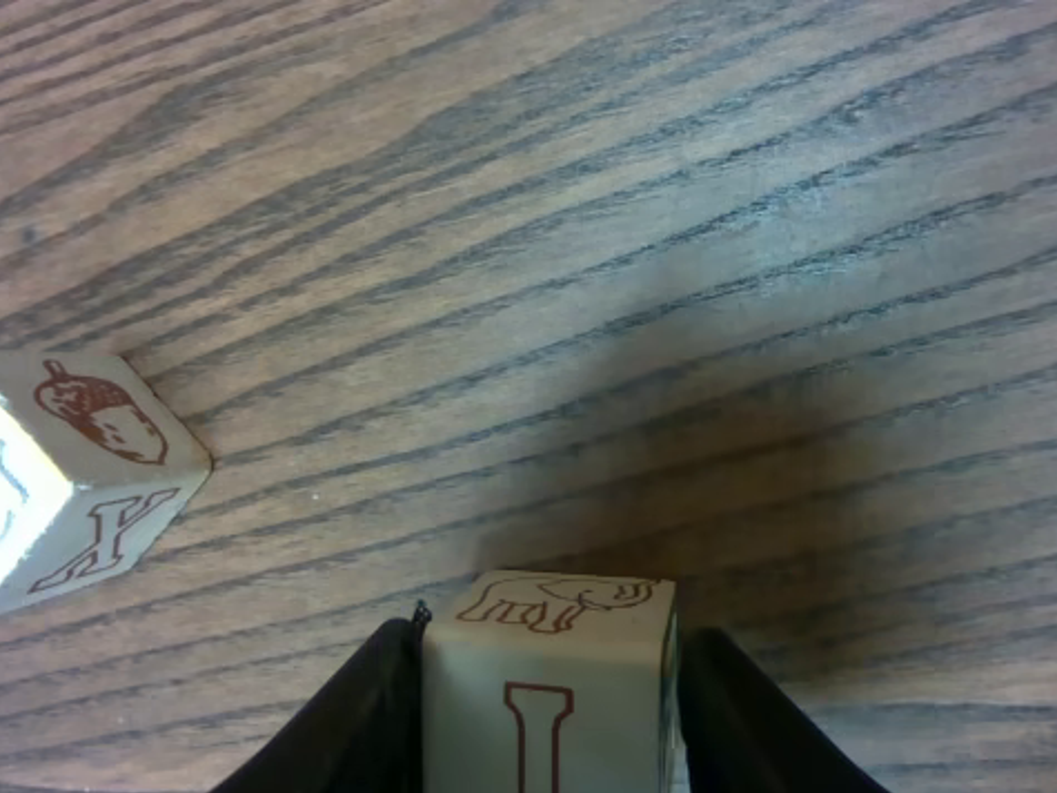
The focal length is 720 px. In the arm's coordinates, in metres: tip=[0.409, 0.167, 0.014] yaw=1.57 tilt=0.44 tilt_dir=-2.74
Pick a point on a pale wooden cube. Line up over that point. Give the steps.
Pale wooden cube: at (36, 466)
Where the gripper would land: (570, 663)
Offset right in the picture ≈ -0.075 m
Offset up in the picture ≈ 0.024 m
Picture right, in the arm's axes = (cos(yaw), sin(yaw)) = (cos(1.57), sin(1.57)) = (0.001, 1.000)
Picture up, in the arm's axes = (-sin(yaw), cos(yaw)) = (-1.000, 0.001)
Move = offset right · picture right + offset up · picture up = -0.075 · (0.001, 1.000) + 0.024 · (-1.000, 0.001) = (-0.024, -0.075) m
New position = tip + move = (0.409, 0.167) + (-0.024, -0.075) = (0.385, 0.092) m
Length of the move = √((-0.024)² + (-0.075)²) = 0.079 m
Lined up before moving (within 0.02 m)? 0.079 ≥ 0.02, so no
